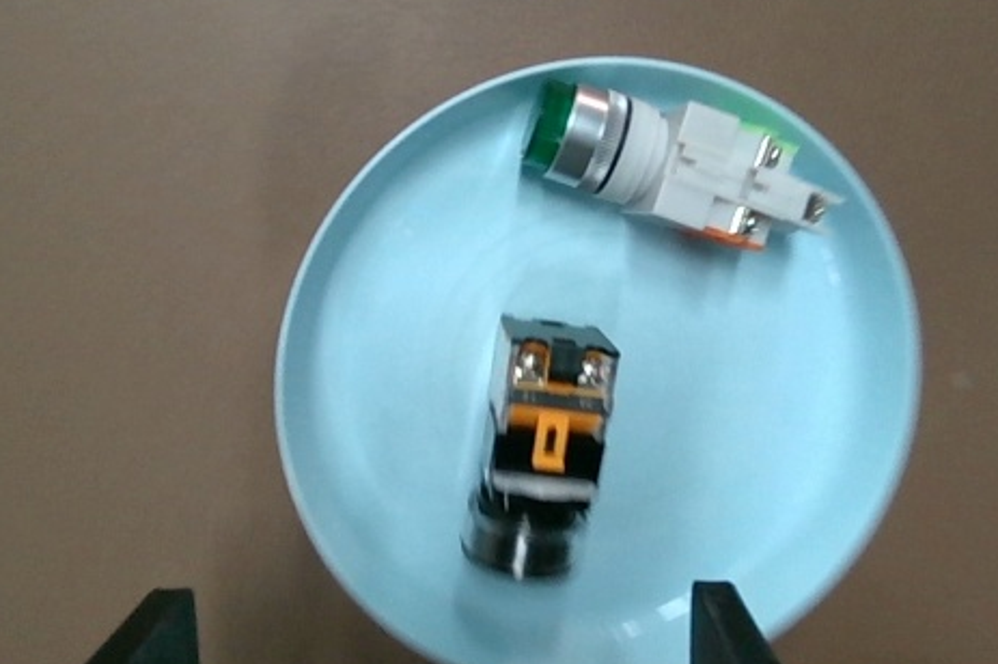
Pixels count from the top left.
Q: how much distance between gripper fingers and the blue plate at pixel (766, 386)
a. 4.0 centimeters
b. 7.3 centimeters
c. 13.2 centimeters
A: c. 13.2 centimeters
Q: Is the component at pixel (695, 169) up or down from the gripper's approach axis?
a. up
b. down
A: a. up
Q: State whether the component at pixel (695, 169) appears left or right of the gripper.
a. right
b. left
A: a. right
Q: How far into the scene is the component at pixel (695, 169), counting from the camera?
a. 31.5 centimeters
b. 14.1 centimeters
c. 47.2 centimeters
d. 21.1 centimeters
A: d. 21.1 centimeters
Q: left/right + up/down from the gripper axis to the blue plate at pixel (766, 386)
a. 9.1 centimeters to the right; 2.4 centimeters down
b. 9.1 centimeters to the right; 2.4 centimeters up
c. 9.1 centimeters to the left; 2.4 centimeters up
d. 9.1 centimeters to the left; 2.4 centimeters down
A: b. 9.1 centimeters to the right; 2.4 centimeters up
